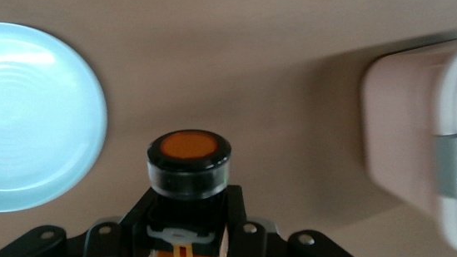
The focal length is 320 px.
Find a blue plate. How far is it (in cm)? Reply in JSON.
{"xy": [25, 106], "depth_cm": 32.2}
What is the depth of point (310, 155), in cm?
44.1
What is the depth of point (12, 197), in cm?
32.5
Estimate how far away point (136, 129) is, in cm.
36.5
